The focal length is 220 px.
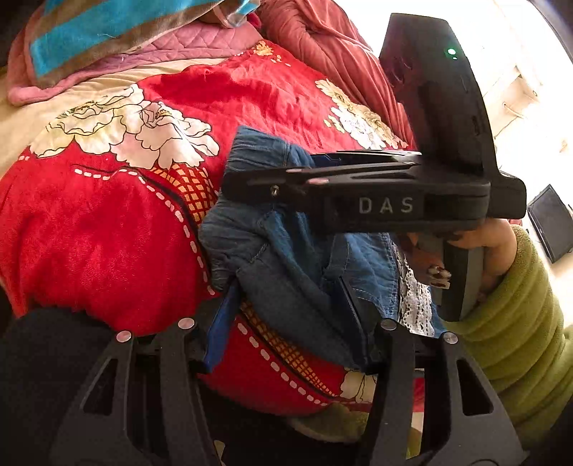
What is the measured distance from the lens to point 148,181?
0.114m

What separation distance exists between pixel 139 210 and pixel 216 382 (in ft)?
0.331

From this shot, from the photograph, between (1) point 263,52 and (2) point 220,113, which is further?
(1) point 263,52

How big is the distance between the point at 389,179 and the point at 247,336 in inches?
3.97

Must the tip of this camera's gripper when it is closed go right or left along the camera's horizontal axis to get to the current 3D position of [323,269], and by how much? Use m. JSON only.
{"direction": "right", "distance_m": 0.020}

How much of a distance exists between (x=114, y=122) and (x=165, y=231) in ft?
0.401

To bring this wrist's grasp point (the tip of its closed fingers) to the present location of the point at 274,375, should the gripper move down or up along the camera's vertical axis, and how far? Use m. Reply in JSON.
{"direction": "down", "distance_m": 0.048}

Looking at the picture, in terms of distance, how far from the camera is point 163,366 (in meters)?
0.051

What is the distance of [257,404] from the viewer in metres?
0.098

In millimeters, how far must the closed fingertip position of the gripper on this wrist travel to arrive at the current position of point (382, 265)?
110

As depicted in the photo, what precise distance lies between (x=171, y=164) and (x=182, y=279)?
0.071 meters

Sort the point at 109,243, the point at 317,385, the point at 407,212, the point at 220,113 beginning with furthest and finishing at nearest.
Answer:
the point at 220,113, the point at 317,385, the point at 109,243, the point at 407,212

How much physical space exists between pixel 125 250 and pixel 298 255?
0.092 metres

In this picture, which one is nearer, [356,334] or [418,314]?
[356,334]

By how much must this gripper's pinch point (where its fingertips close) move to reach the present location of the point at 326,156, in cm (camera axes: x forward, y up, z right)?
(2.9, 9.0, 3.1)

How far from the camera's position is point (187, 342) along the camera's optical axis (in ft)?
0.216

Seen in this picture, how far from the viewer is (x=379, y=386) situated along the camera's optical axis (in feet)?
0.165

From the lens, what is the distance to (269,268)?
0.341 feet

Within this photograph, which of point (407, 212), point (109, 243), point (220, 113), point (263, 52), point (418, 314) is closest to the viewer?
point (407, 212)

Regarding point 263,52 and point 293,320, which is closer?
point 293,320

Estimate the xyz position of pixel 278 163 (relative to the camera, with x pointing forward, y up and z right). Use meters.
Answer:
(0.129, 0.040, -0.005)

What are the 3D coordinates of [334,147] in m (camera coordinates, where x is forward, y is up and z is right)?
(0.308, 0.121, 0.073)

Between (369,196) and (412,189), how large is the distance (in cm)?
1.6

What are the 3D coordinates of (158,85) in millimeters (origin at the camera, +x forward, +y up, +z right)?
(174, 157, -139)

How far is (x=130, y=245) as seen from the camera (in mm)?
95

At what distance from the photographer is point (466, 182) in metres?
0.062

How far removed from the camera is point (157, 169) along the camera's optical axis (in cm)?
12.3
